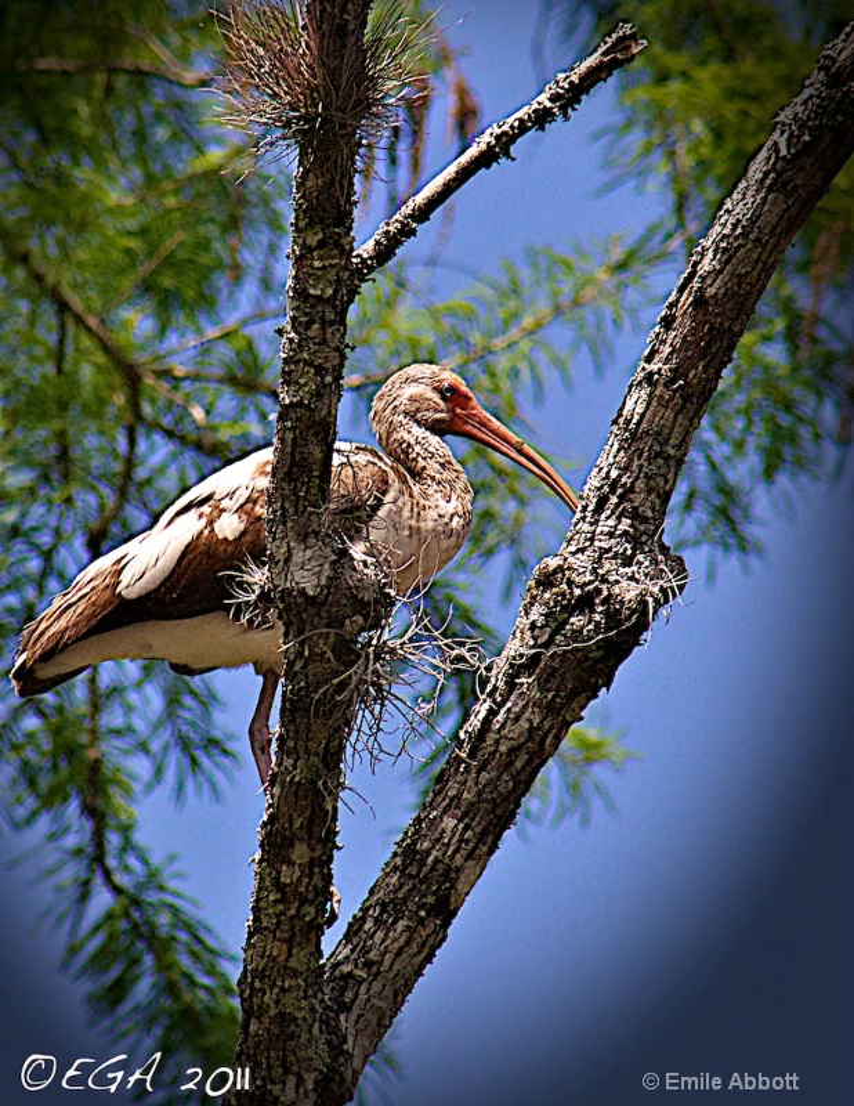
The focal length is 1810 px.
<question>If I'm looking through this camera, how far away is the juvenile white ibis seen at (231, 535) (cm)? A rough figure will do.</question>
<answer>169 cm.</answer>
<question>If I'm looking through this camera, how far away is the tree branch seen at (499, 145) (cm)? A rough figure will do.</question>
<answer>140 cm.</answer>
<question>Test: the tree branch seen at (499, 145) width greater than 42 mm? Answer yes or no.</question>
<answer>No.</answer>
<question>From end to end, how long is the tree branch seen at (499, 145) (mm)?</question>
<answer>284 mm.</answer>
